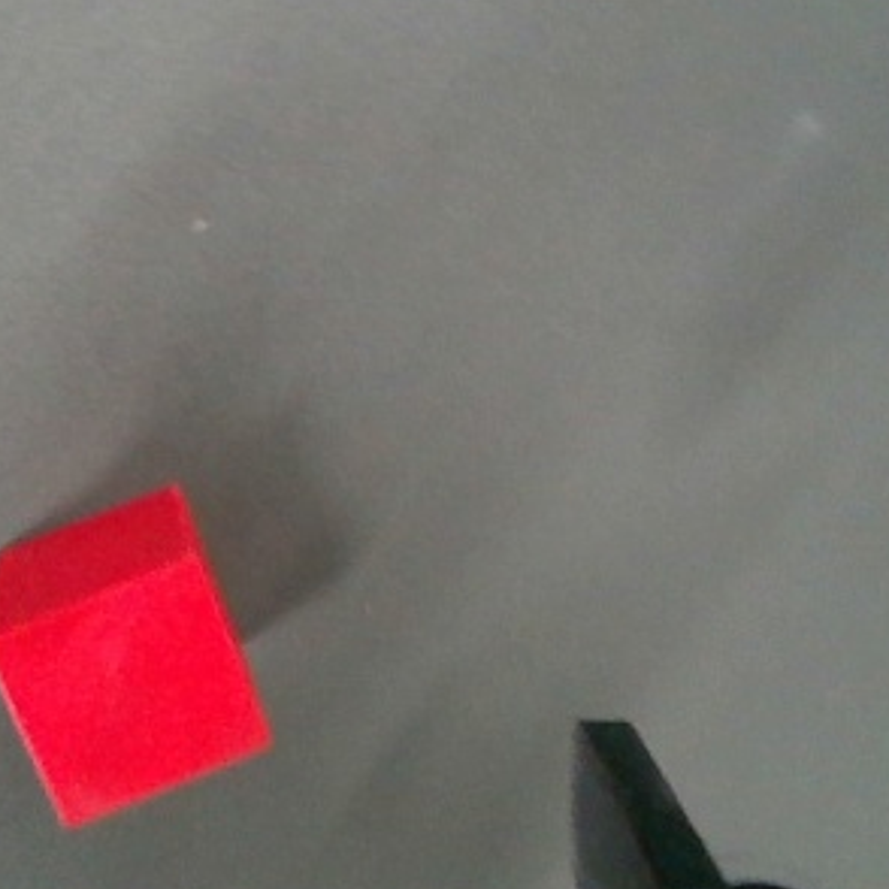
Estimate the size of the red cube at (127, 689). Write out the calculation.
Physical size: about 4.6 cm
Endpoints: (67, 528), (165, 788)
Size in pixels = sqrt((165 - 67)^2 + (788 - 528)^2) = 278 px
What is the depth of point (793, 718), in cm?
24.1
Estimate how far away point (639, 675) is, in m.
0.233
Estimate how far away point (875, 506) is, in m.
0.234
